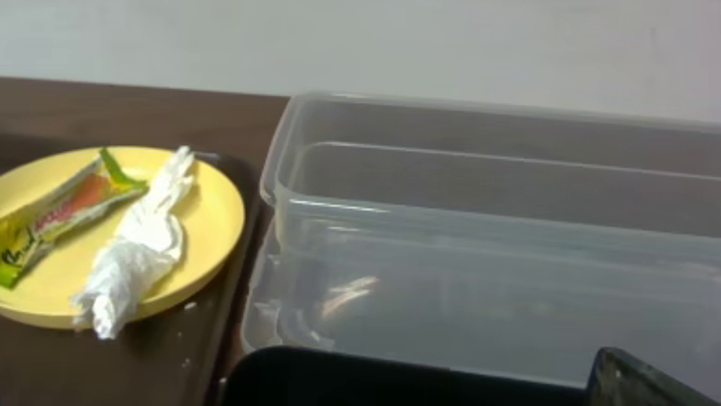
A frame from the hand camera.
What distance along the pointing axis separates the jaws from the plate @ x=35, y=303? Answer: around 8 inches
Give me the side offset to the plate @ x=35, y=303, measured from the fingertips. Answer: 6 inches to the left
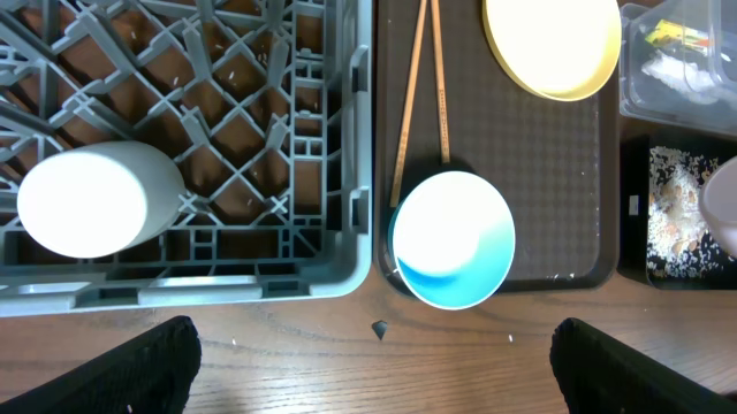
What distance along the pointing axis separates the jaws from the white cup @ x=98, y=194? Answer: around 4 inches
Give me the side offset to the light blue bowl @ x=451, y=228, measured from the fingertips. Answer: 3 inches to the right
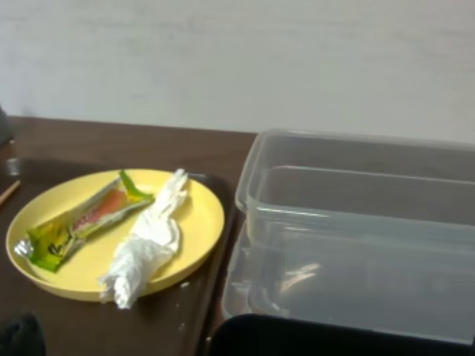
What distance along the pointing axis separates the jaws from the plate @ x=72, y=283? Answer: around 8 inches
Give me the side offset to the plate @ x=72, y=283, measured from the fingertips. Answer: 6 inches to the left
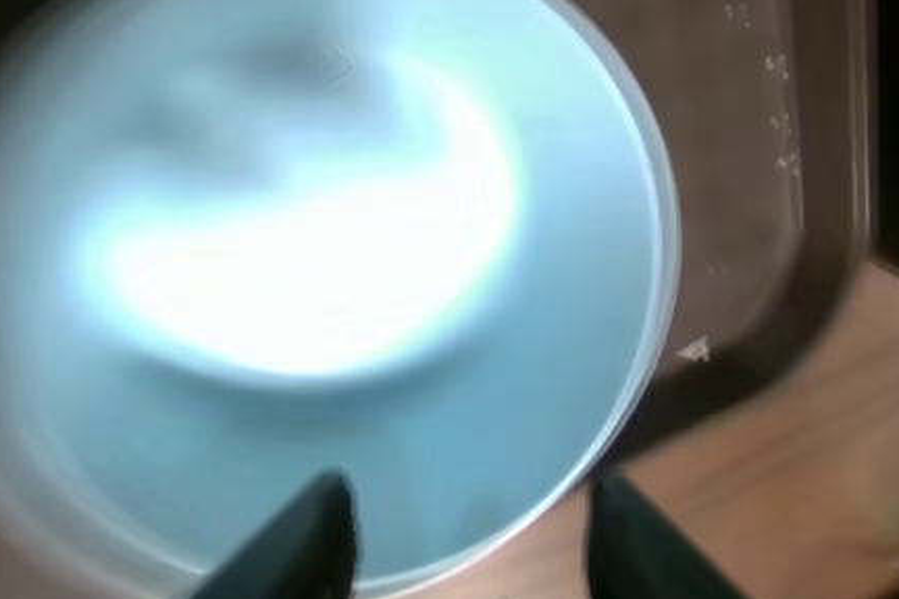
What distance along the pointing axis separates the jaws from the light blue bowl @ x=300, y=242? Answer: around 3 inches
